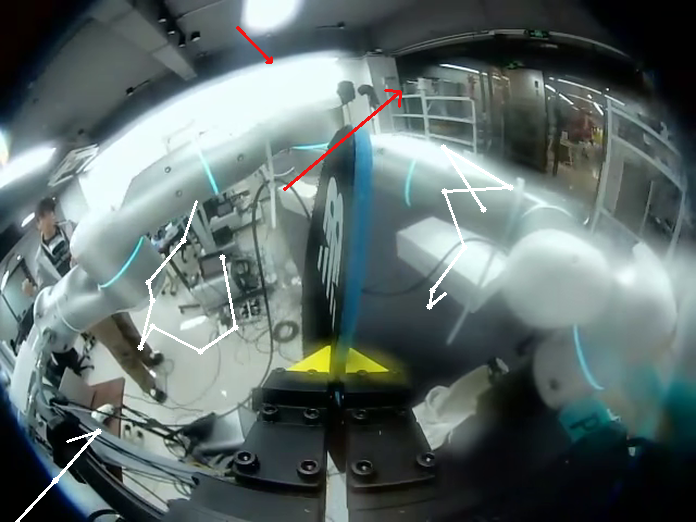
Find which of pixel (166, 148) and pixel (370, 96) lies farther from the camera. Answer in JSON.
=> {"result": "pixel (370, 96)"}
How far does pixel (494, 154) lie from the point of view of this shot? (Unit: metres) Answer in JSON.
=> {"result_m": 2.66}
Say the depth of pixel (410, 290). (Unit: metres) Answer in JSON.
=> {"result_m": 0.71}
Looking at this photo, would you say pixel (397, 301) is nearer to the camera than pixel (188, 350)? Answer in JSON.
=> {"result": true}
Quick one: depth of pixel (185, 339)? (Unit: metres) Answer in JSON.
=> {"result_m": 1.66}
